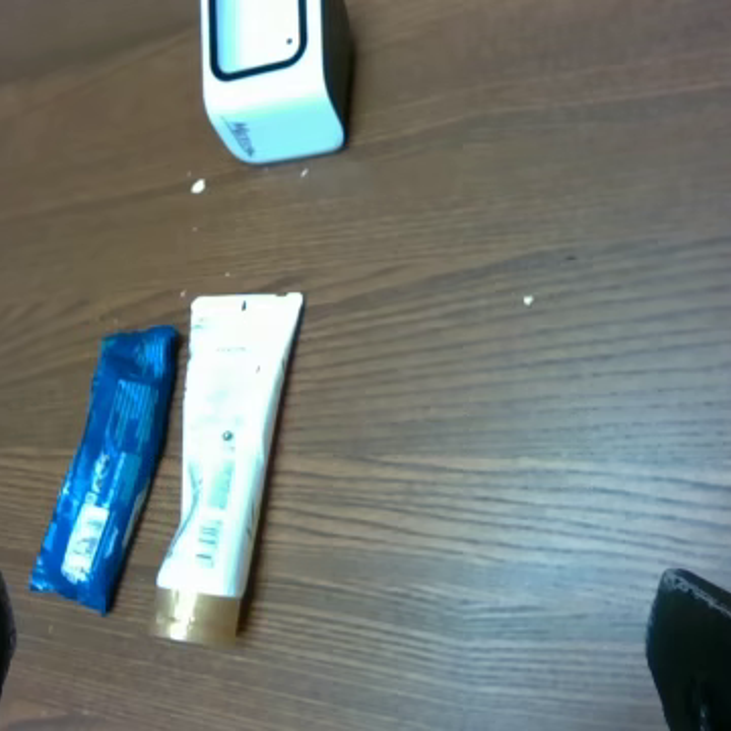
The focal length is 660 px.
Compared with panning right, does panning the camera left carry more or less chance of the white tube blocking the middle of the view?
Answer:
more
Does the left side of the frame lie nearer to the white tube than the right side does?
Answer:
yes
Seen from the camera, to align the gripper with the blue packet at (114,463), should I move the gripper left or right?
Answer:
left
